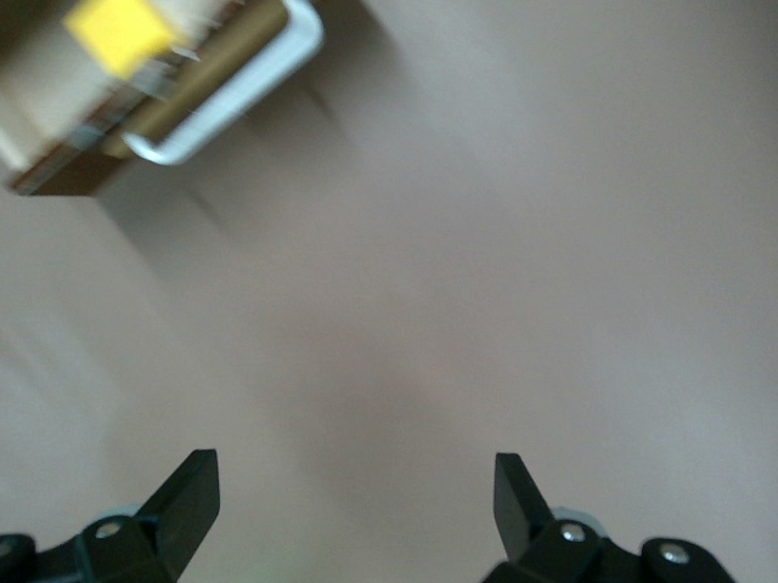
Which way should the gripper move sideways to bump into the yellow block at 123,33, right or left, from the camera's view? Left.
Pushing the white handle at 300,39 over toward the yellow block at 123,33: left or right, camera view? Left.
